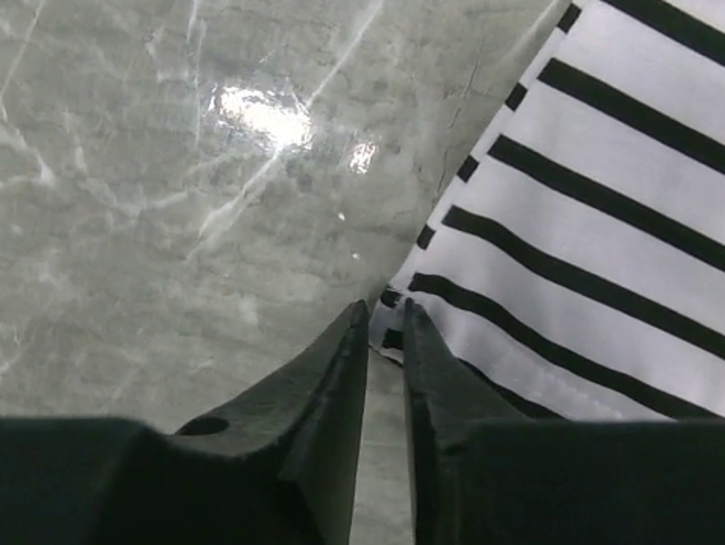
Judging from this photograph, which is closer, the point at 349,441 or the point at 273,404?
the point at 273,404

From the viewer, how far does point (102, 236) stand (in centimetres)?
16.5

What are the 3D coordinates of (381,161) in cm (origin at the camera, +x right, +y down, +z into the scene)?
(0.5, -2.6, 13.9)

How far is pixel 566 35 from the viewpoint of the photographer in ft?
0.392

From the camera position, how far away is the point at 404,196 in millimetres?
141

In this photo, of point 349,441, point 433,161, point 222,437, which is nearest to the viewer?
point 222,437

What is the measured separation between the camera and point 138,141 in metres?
0.152

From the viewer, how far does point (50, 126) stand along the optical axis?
156 millimetres

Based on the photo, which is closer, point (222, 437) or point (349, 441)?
point (222, 437)

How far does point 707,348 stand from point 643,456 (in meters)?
0.125

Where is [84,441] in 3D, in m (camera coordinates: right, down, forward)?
(-0.016, 0.009, 0.035)

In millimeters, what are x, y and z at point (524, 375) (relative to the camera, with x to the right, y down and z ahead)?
(41, 26, 149)

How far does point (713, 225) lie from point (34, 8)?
6.56 inches

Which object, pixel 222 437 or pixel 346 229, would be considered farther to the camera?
pixel 346 229

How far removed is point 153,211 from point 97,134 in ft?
0.077

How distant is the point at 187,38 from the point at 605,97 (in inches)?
3.77

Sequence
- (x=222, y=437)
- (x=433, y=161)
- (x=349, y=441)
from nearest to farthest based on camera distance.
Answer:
1. (x=222, y=437)
2. (x=349, y=441)
3. (x=433, y=161)

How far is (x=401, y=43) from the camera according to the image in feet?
0.420

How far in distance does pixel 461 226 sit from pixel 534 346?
0.116 feet

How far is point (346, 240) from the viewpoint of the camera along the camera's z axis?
0.488ft

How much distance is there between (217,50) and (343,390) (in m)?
0.085

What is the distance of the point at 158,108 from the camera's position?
147mm

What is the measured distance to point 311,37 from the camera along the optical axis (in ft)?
0.434
